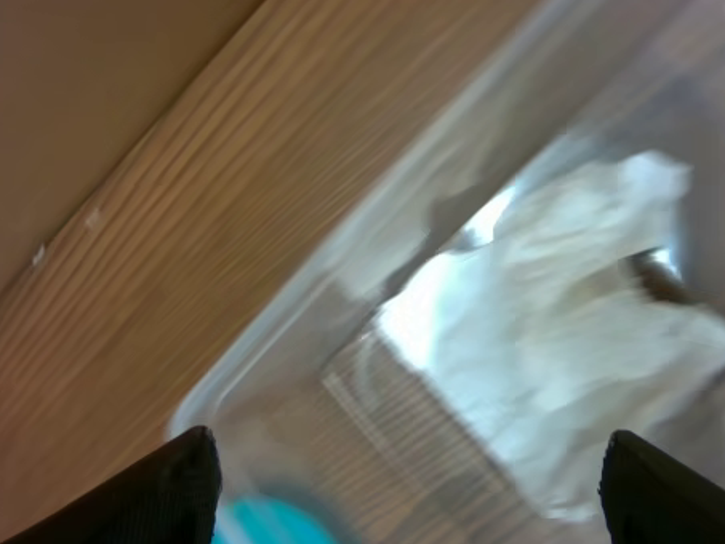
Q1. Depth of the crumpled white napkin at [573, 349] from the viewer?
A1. Its depth is about 0.219 m.

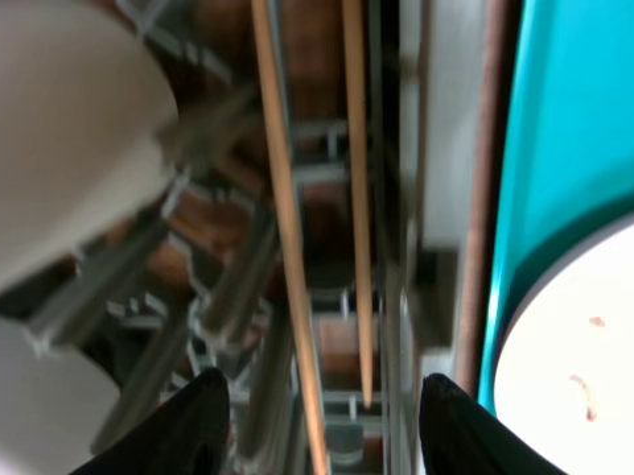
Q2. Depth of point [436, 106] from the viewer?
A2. Its depth is about 0.075 m.

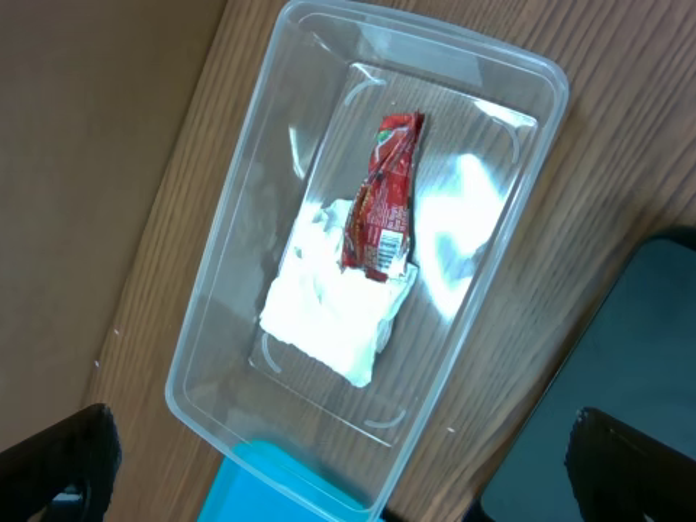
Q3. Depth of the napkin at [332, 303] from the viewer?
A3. Its depth is about 0.386 m.

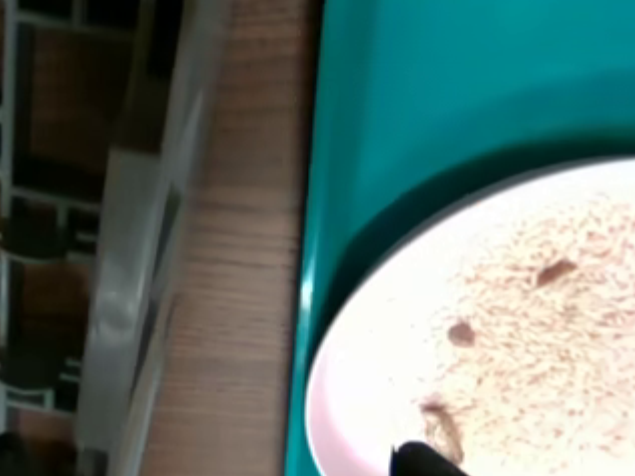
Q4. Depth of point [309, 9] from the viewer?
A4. Its depth is about 0.183 m.

